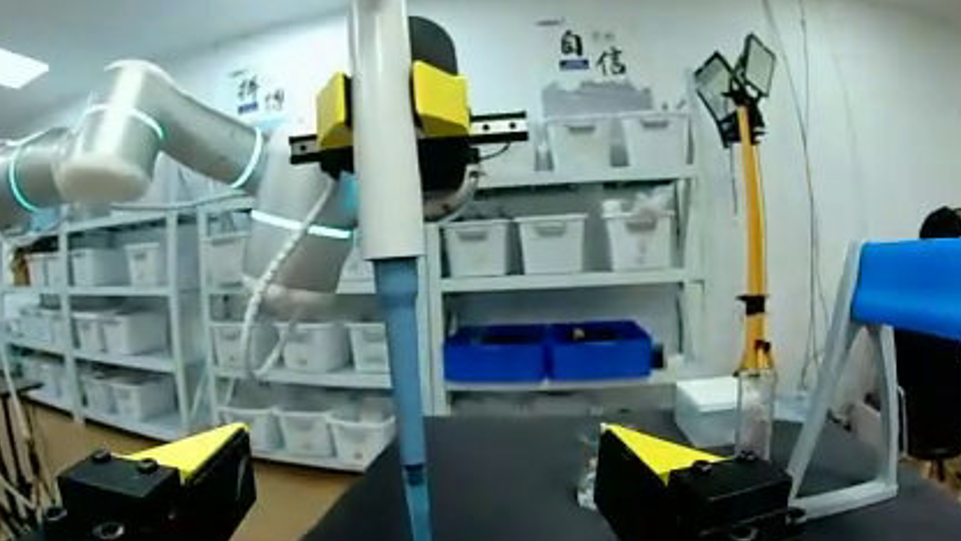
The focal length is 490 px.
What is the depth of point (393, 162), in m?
0.170
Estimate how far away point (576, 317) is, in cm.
239.3
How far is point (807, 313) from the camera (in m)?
2.001
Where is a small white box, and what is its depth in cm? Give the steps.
Pixel: (548, 239)
Opposite edges: (520, 242), (583, 242)
Size in pixels = 583 − 520 = 63 px
True size ≈ 25.4 cm
Distance from the camera = focal length × true size / size in pixels = 490 × 25.4 / 63 = 197.6 cm
